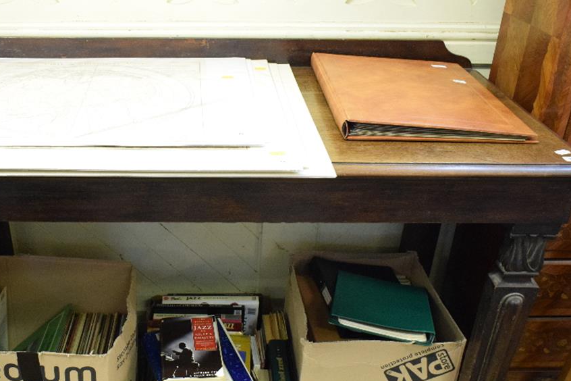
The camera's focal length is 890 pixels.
depth reading for the tan leather cover at (412,100) (m) ... 1.84
further back: the black book at (333,268) or the stack of large paper sheets at (86,121) ... black book
the tan leather cover at (412,100) overall length (m) ... 0.46
